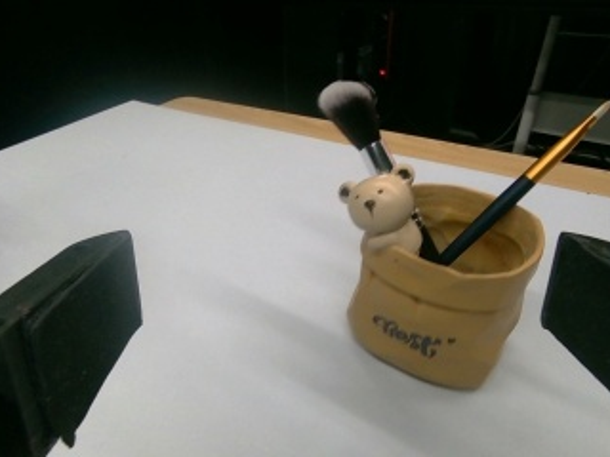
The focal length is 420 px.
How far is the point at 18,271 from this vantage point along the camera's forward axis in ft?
1.000

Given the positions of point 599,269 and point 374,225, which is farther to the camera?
point 374,225

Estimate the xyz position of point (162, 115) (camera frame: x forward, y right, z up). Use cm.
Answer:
(56.8, -19.6, 15.6)

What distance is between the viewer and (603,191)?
0.377m

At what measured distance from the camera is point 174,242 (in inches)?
12.71

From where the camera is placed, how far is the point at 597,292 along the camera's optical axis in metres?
0.078

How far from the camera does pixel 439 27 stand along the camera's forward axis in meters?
1.568

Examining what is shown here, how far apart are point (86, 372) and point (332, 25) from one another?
160.0 centimetres

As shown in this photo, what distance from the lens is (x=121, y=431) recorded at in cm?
19.9

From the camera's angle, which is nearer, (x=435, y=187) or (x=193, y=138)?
(x=435, y=187)

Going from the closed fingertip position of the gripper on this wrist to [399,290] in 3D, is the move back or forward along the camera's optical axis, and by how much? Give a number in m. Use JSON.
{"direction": "forward", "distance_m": 0.070}

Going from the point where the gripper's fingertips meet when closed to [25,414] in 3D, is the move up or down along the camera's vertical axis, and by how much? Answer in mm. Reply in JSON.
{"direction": "down", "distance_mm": 20}

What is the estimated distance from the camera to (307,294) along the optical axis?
0.879ft

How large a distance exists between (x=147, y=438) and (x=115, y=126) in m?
0.454

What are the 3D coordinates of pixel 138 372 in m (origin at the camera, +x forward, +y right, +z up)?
(0.226, -0.091, -0.079)

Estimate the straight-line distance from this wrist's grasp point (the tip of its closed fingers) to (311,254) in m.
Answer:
0.189

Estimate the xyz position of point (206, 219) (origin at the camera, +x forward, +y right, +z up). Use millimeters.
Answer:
(347, -82, 7)

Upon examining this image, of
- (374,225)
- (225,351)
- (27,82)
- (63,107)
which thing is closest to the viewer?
(374,225)

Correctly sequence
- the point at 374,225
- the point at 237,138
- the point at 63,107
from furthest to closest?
the point at 63,107, the point at 237,138, the point at 374,225

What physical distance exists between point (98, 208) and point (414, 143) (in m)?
0.349

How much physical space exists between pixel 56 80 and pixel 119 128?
0.799 meters

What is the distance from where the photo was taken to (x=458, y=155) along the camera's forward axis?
1.493 feet

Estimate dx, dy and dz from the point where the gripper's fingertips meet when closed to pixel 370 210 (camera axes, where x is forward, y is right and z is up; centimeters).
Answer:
(5.7, 1.9, 1.4)

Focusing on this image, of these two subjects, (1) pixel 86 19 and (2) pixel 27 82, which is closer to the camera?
(2) pixel 27 82

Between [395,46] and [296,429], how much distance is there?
196.5 cm

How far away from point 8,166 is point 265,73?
1.161 m

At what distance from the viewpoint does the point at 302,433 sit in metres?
0.193
